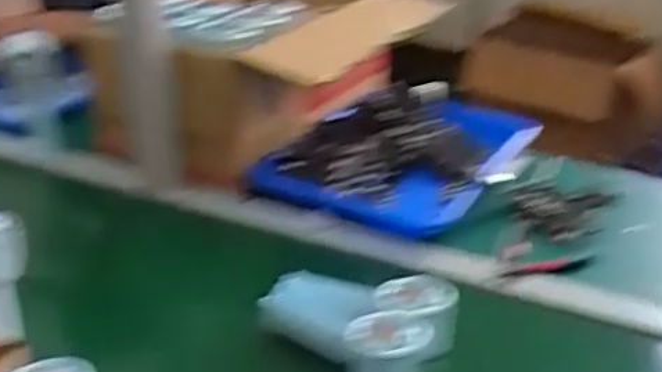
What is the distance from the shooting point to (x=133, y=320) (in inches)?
41.56

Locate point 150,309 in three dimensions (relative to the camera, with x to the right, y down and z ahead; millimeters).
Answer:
(-236, 162, 1044)

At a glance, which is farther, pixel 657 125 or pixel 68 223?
pixel 657 125

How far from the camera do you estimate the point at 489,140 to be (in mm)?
1035

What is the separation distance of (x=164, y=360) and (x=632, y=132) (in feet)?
5.444

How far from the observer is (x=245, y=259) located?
0.942 metres

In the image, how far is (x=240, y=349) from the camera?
3.307ft

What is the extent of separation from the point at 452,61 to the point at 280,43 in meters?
1.965

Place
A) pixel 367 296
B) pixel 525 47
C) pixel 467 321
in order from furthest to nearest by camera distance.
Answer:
pixel 525 47
pixel 467 321
pixel 367 296

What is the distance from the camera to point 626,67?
2334mm

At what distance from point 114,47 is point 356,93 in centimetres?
33.3

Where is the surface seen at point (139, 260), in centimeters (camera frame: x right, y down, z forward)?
(-24.3, 9.6, 102.2)

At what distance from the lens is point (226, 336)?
39.61 inches

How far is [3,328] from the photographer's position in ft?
2.079

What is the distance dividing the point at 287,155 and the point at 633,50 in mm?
1730

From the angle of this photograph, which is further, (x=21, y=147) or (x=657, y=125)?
(x=657, y=125)

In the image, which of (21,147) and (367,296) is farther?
(21,147)

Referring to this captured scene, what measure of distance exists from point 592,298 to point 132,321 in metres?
0.596

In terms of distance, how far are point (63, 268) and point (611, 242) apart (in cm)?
69.5

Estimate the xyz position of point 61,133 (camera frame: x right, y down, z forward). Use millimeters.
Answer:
(-351, -67, 1070)

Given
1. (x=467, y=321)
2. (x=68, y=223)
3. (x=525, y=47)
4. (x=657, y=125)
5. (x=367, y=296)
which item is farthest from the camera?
(x=525, y=47)

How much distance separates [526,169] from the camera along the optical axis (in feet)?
3.308

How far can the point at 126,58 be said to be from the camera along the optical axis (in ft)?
3.071
